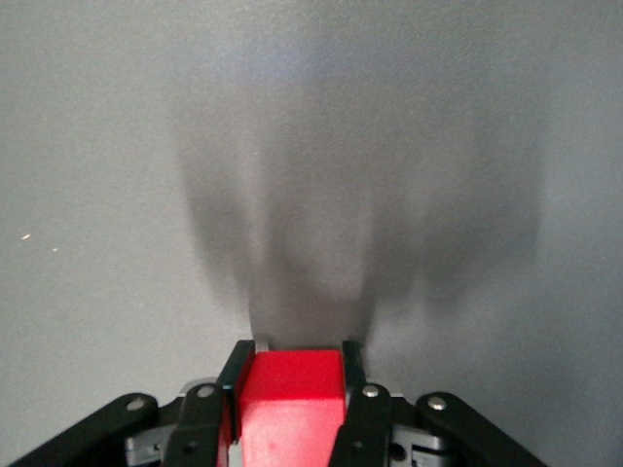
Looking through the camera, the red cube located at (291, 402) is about 12.1 centimeters away.
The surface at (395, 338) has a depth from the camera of 15.9 centimeters.
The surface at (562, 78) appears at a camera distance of 13.1 centimeters.
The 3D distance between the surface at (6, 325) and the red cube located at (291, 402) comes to 14.0 centimeters.
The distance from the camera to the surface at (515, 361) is 15.8 centimeters.
